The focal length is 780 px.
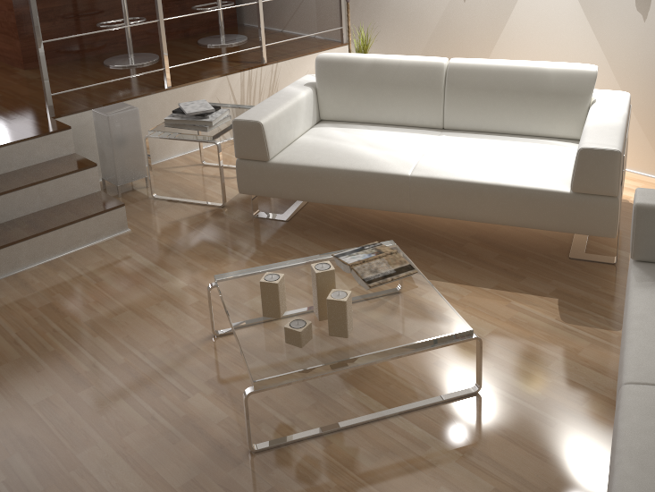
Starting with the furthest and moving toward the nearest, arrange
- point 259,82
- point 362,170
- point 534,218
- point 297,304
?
point 259,82, point 362,170, point 534,218, point 297,304

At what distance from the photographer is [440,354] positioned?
2.93 meters

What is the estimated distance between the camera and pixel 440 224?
3.88m

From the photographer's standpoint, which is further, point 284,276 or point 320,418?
point 284,276

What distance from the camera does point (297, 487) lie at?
7.88 ft

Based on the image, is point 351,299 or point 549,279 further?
point 549,279

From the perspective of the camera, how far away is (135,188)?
14.8 ft

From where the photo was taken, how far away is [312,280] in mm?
2690

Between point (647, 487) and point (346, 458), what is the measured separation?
3.14ft

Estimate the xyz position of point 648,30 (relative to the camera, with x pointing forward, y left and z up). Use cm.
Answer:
(396, -168, 112)

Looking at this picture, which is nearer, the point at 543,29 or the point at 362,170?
the point at 362,170

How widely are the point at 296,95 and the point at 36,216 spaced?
4.63 feet

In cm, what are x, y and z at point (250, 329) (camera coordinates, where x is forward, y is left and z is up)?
(268, 25, -27)

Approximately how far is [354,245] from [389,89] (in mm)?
867

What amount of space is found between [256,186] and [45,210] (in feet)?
3.50

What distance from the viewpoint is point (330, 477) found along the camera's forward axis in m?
2.43

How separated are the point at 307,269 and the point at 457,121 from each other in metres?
1.35

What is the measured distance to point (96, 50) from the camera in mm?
5697

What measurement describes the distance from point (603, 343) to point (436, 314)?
2.27 ft

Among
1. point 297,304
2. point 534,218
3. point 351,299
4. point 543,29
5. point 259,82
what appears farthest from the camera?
point 259,82

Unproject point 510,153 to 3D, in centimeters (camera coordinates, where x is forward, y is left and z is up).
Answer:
(358, -85, 42)

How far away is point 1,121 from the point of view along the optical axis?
14.1ft

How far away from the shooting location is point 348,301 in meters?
2.57
